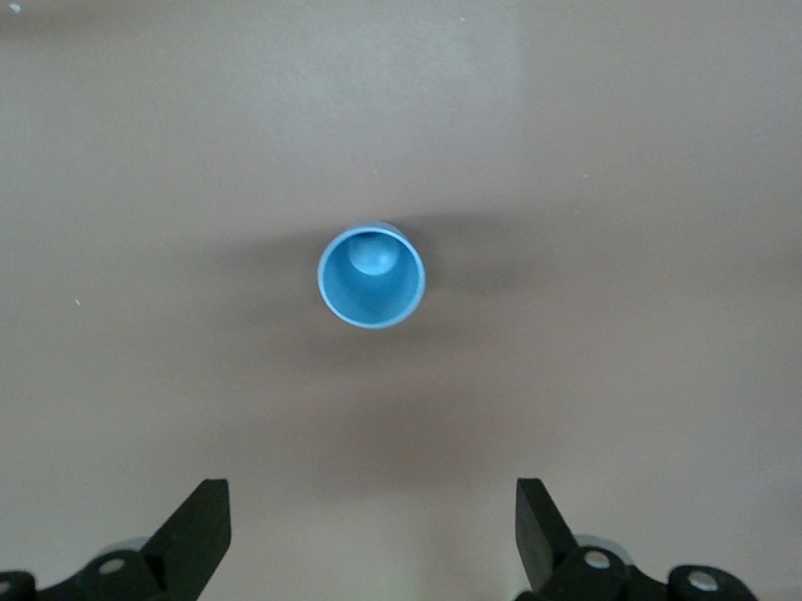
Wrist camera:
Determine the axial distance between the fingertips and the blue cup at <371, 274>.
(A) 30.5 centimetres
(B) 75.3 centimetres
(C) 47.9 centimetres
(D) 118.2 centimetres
(A)
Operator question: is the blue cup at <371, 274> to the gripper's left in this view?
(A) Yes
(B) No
(A)
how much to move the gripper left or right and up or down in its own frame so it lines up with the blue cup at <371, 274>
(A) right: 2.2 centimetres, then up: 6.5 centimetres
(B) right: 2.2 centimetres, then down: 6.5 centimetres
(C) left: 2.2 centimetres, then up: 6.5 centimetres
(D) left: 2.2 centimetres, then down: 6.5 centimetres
(C)
